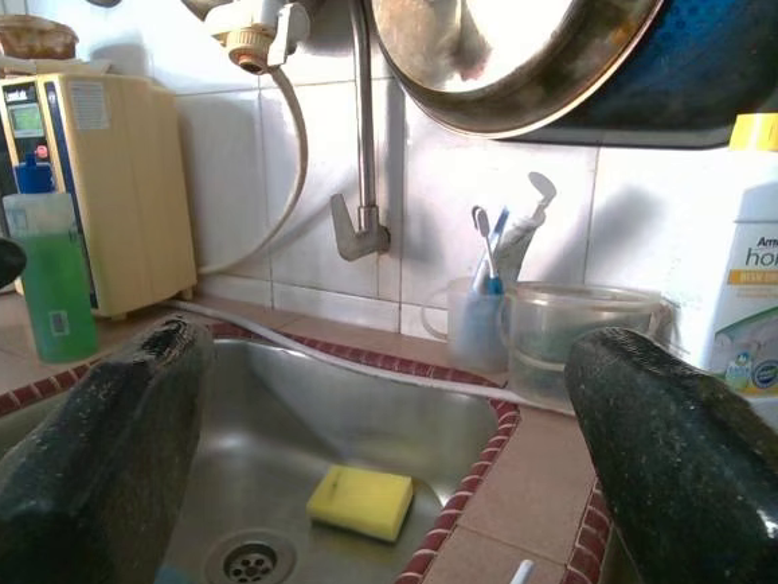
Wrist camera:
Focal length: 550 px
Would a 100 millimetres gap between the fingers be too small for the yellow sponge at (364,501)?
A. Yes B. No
B
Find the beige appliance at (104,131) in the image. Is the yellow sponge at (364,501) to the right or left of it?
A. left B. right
B
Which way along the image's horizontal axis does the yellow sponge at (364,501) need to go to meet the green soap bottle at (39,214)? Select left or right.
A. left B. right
A
